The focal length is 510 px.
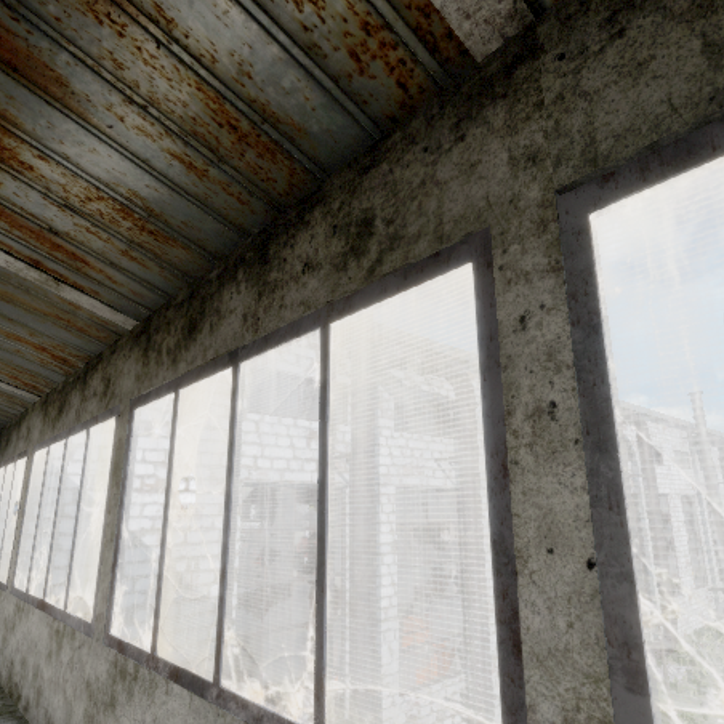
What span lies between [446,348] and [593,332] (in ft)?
49.5

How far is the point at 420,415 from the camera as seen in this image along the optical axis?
24435mm

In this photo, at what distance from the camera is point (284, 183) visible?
2280 millimetres

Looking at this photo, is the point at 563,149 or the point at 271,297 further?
the point at 271,297

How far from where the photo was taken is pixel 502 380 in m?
1.32

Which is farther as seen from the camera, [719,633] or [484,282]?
[719,633]

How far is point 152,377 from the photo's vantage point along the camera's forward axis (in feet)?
11.0

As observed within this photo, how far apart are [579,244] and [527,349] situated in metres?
0.28

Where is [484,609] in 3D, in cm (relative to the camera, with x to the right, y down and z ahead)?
(326, 653, 1311)

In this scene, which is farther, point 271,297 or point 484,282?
point 271,297

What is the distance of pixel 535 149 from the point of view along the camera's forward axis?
4.50ft

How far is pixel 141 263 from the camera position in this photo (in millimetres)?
3123

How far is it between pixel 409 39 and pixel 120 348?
324 centimetres

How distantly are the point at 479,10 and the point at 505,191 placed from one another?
0.53 metres

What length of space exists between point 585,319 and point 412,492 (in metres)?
38.6

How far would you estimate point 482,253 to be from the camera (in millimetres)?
1455

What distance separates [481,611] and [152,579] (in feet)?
27.1

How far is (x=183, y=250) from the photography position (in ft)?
9.54

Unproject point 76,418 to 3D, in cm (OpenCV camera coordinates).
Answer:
(-251, 51, 470)

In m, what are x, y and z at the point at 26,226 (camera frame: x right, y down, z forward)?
(-1.89, -0.76, 3.07)

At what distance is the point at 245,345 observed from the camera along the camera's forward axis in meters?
2.47

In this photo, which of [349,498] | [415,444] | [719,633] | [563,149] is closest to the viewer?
[563,149]

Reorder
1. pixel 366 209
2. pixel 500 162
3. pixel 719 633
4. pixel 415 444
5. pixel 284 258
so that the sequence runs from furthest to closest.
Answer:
pixel 719 633 → pixel 415 444 → pixel 284 258 → pixel 366 209 → pixel 500 162
